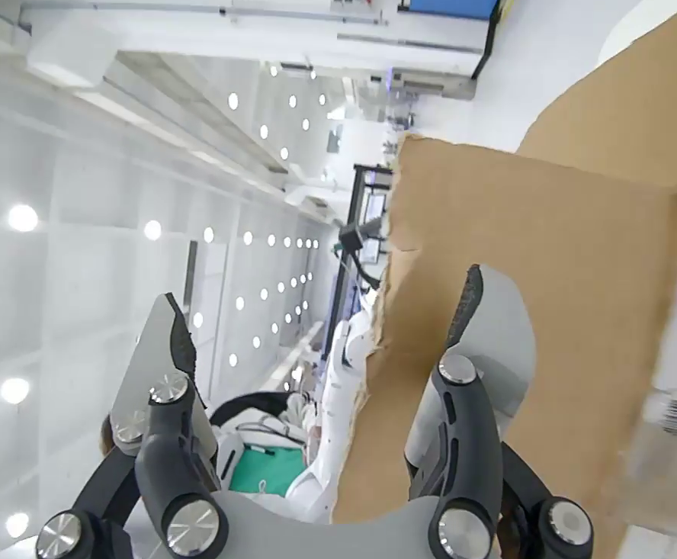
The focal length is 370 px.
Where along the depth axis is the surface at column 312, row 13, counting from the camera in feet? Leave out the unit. 12.2
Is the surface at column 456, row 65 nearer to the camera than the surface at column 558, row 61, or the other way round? surface at column 558, row 61
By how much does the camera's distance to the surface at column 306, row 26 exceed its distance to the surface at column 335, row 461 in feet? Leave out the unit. 10.6
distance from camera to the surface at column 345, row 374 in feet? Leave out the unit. 1.9
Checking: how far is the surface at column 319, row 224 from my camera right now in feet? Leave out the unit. 23.8
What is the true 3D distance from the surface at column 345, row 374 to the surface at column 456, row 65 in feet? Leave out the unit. 14.7
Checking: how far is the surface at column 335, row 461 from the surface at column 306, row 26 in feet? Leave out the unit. 14.4
